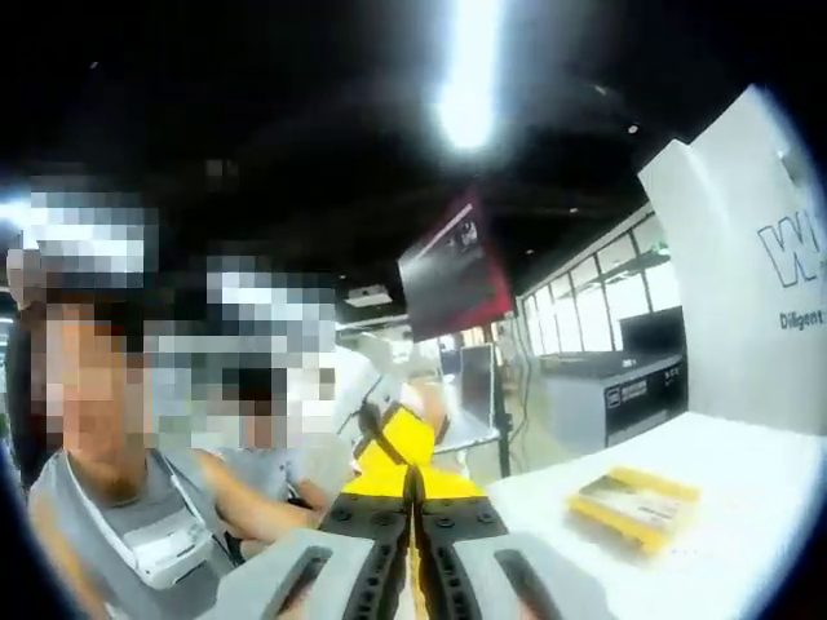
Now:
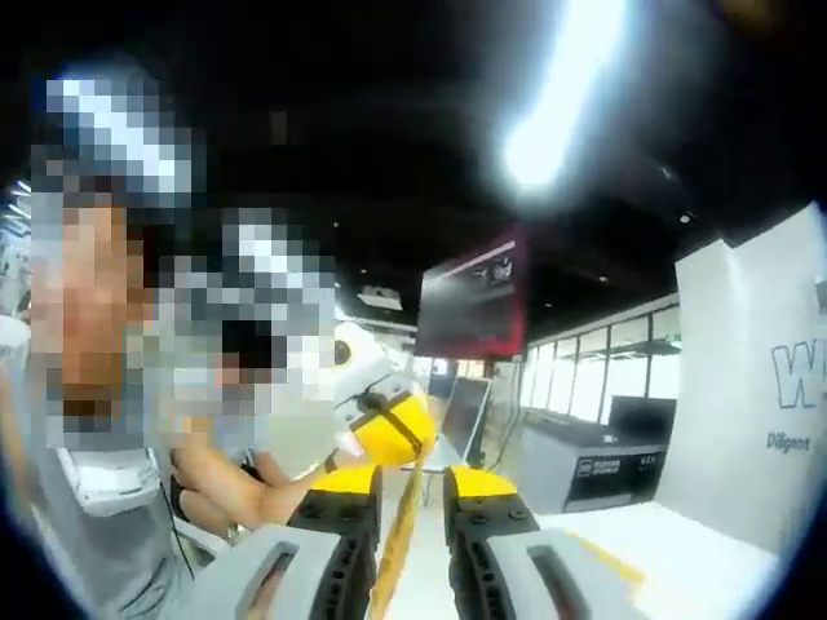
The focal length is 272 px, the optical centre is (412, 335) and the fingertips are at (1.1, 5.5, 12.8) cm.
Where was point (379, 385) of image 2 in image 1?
[374, 394]
